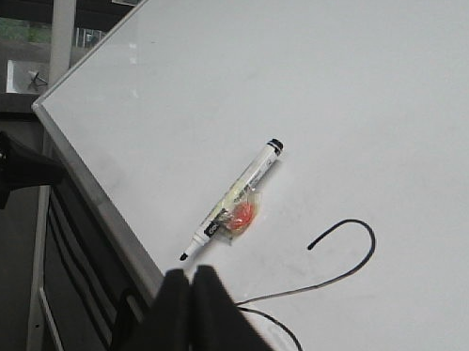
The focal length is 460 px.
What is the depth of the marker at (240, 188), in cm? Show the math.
Real size ≈ 13.9 cm
Endpoints: (181, 260), (279, 142)
Apparent size = √((279 − 181)² + (260 − 142)²) = 153 px
Distance from the camera = focal length × real size ÷ apparent size = 460 × 13.9 ÷ 153 = 41.8 cm
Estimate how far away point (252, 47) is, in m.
0.569
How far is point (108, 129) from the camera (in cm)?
65.2
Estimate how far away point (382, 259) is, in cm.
32.2
